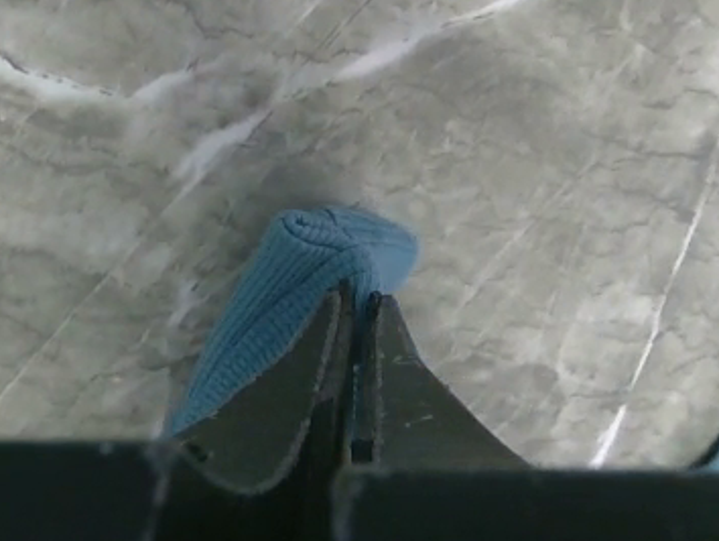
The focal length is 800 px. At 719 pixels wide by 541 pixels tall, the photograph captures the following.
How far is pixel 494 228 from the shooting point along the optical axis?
19.0 centimetres

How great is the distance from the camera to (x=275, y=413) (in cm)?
8.9

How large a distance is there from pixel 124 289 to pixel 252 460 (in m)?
0.10

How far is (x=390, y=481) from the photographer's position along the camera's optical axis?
0.111 ft

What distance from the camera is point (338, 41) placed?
0.527 feet

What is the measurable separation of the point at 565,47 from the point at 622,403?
0.340ft

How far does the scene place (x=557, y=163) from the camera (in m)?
0.19

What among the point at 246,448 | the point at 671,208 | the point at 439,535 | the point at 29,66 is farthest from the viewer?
the point at 671,208

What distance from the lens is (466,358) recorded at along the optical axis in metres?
0.20

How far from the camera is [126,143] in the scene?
5.99 inches

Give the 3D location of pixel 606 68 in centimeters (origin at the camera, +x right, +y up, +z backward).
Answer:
(6.0, 4.9, -18.7)

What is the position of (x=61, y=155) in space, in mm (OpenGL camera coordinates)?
(-55, 21, -149)

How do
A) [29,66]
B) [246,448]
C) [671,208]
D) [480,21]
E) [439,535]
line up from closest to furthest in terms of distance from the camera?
[439,535]
[246,448]
[29,66]
[480,21]
[671,208]

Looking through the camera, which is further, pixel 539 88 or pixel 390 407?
pixel 539 88

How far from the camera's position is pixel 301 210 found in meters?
0.17

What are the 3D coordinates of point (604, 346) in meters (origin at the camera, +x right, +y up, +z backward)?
(0.067, -0.021, -0.215)

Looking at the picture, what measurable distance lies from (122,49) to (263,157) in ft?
0.11

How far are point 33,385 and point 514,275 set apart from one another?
0.363 feet

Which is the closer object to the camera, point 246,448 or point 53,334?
point 246,448

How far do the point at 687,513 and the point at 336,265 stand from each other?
0.13 meters

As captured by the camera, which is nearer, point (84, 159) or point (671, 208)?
point (84, 159)

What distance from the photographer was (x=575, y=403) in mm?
218
